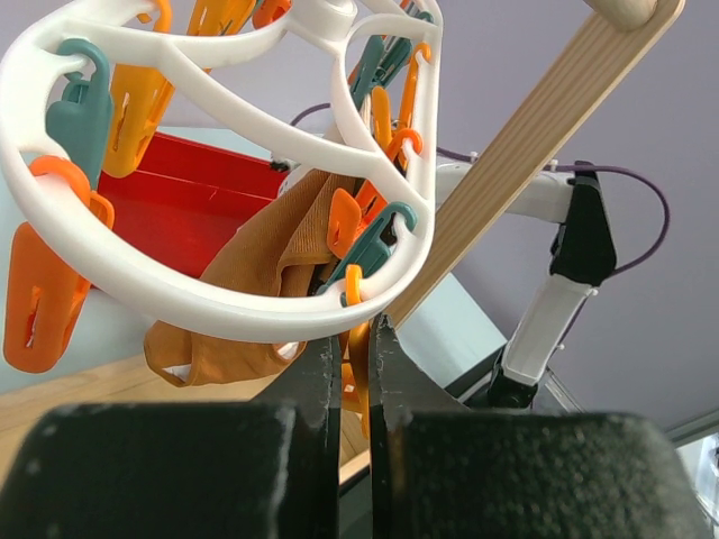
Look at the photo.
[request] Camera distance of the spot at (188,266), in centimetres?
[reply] Approx. 67.8 centimetres.
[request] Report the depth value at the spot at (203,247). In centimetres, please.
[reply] Approx. 72.1 centimetres.
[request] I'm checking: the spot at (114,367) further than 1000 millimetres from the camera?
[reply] No.
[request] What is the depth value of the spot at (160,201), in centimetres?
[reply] Approx. 74.2 centimetres.
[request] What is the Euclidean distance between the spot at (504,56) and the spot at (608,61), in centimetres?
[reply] Approx. 68.2 centimetres.
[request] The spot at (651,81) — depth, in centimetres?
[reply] Approx. 75.9 centimetres.
